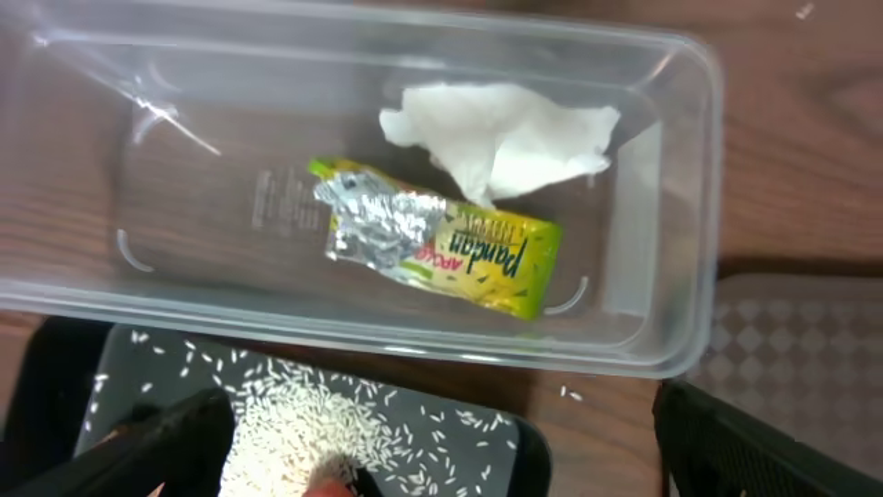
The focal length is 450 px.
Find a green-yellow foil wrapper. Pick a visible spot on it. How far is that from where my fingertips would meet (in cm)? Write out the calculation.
Where the fingertips would meet: at (441, 408), depth ≈ 9.5 cm
Green-yellow foil wrapper: at (442, 240), depth ≈ 24.6 cm
Forward = object depth − fingertip depth = 24.6 − 9.5 = 15.1 cm
Right of the fingertips ≈ -0.1 cm
Down from the fingertips ≈ -3.9 cm
Total distance = √(forward² + right² + down²) = √(15.1² + (-0.1)² + (-3.9)²) = 15.6 cm
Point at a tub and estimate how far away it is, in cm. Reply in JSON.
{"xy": [209, 83], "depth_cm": 25.7}
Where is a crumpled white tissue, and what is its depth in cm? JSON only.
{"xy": [504, 138], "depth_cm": 21.4}
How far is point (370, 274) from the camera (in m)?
0.267
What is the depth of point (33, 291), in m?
0.175
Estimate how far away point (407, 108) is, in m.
0.217
